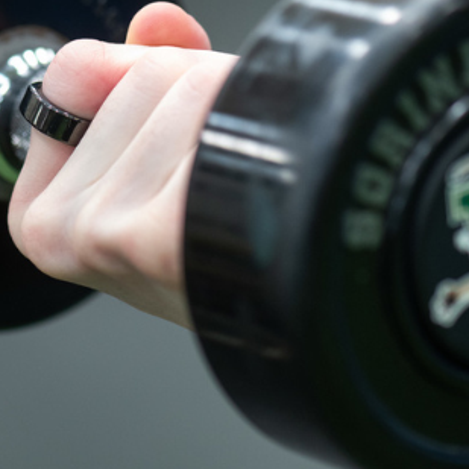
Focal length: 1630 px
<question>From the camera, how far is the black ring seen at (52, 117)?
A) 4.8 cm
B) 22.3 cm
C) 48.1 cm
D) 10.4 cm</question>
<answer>C</answer>
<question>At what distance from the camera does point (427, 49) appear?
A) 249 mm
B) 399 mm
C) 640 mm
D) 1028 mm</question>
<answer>B</answer>
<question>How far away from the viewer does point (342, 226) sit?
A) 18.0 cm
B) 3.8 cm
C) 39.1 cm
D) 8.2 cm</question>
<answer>C</answer>
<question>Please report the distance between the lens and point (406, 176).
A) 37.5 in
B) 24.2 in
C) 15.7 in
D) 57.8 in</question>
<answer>C</answer>
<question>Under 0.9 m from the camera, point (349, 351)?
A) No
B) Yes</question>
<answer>B</answer>
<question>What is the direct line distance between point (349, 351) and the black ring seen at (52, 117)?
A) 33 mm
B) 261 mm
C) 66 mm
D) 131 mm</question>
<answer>D</answer>
